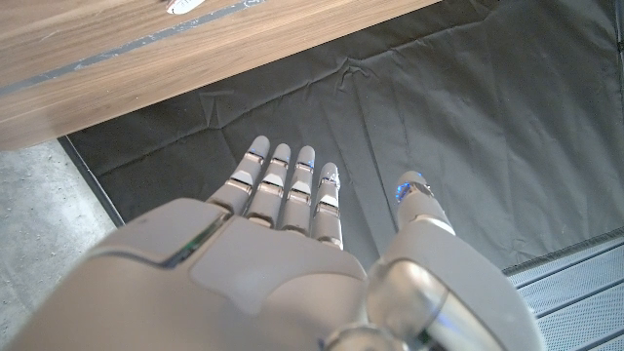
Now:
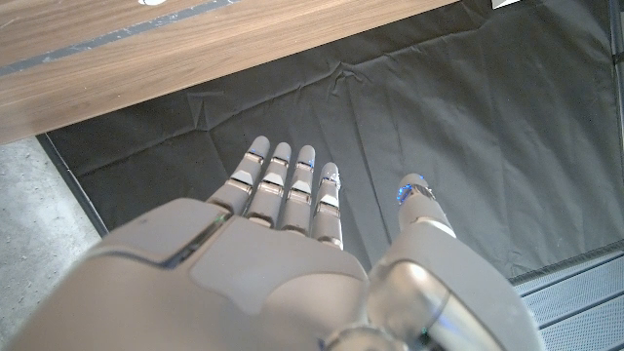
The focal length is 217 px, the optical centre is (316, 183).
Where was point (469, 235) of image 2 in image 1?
[475, 224]
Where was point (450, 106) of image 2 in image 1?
[456, 98]
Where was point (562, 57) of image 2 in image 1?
[567, 45]
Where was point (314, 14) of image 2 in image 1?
[323, 12]
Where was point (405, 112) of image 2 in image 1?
[411, 105]
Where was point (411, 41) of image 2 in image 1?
[417, 35]
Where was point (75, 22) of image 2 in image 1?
[107, 32]
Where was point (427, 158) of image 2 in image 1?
[433, 150]
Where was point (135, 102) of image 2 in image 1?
[150, 103]
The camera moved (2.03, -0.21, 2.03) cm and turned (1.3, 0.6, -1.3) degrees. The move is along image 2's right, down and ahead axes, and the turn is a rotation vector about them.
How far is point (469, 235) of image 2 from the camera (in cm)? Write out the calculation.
In image 1: (475, 224)
Lens distortion: small
With the camera's turn undone = (475, 224) rotated by (-1.3, -0.6, 1.3) degrees = (471, 232)
Shift in y = 232 - 235 = -3 px, too small to triangulate
Depth by eye ≈ 70.2 cm
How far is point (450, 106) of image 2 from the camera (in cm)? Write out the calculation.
In image 1: (456, 98)
Lens distortion: small, but non-square pixels can throw off triangulation
Depth by eye ≈ 61.9 cm
